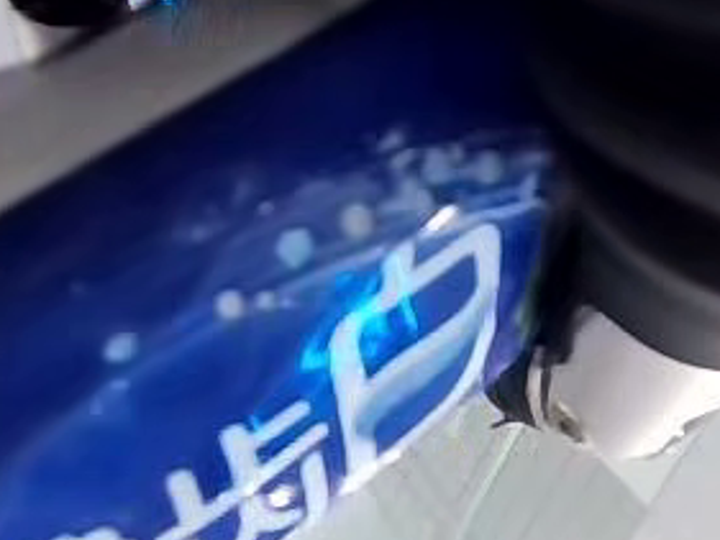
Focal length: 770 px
Question: Estimate the camera's range to the spot at pixel (357,385). Answer in inches.
Answer: 2.7

Question: What's the camera depth reading for the spot at pixel (336,101) in inches?
Answer: 2.4

Question: Say whether the spot at pixel (434,175) sits closer to the lens than the spot at pixel (19,11) does.
Answer: yes

Question: How far is the spot at pixel (357,259) from where the picture was taken in inches?
Answer: 2.5

